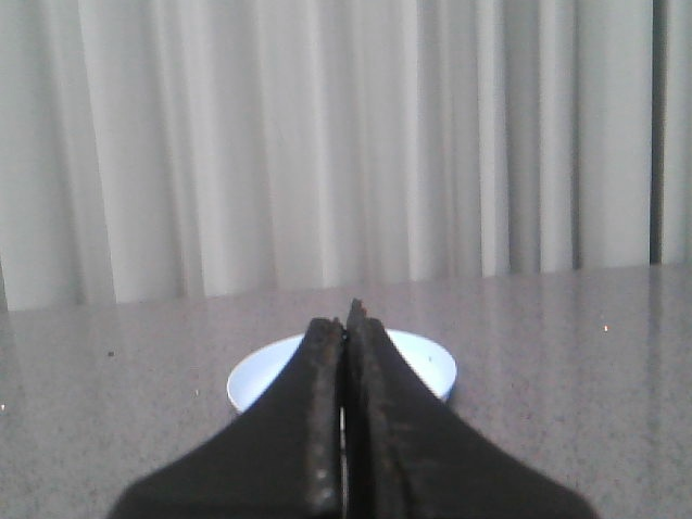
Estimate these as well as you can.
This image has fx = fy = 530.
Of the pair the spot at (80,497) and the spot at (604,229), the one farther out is the spot at (604,229).
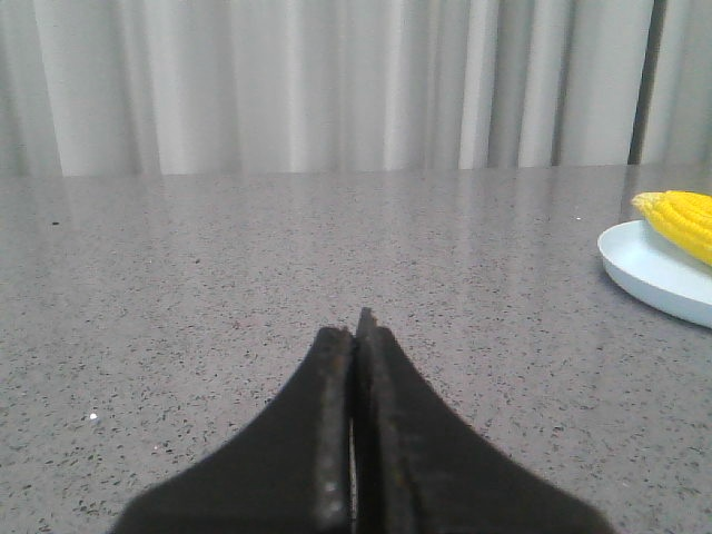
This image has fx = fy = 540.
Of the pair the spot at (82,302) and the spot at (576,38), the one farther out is the spot at (576,38).
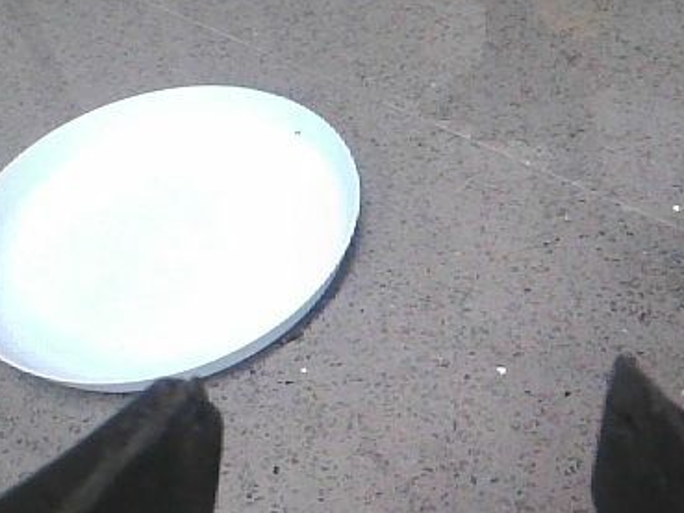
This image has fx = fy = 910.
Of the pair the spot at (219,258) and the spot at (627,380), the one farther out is the spot at (219,258).
